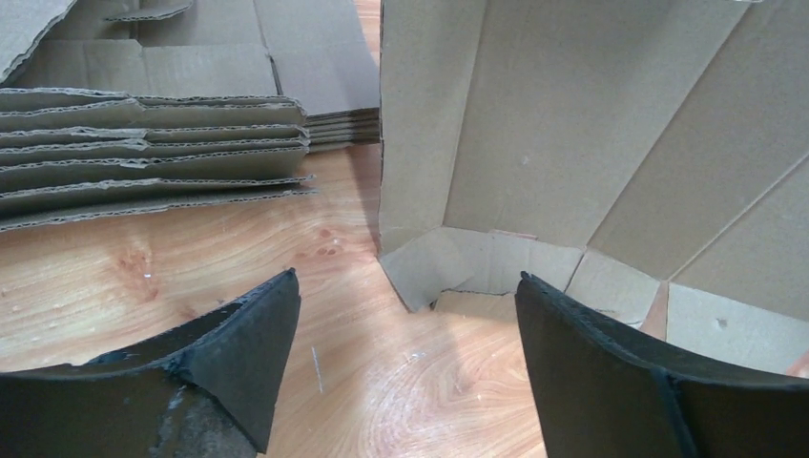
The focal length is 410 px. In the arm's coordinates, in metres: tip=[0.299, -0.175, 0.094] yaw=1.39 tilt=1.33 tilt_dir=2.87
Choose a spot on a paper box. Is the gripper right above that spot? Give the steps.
Paper box: pixel (596, 133)
Going straight down, the gripper lands at: (354, 324)
Error right in the image: about 0.078 m
Error up in the image: about 0.069 m
Image right, in the arm's axes = (cos(yaw), sin(yaw)) = (cos(1.39), sin(1.39)) = (0.180, 0.984)
Image up, in the arm's axes = (-sin(yaw), cos(yaw)) = (-0.984, 0.180)
Move = error right * image right + error up * image up = 0.078 * (0.180, 0.984) + 0.069 * (-0.984, 0.180) = (-0.054, 0.089) m
Target = tip + move = (0.299, -0.175) + (-0.054, 0.089) = (0.245, -0.086) m
Distance to move = sqrt((-0.054)^2 + 0.089^2) = 0.104 m
Lined up (within 0.02 m)? 0.104 >= 0.02, so no
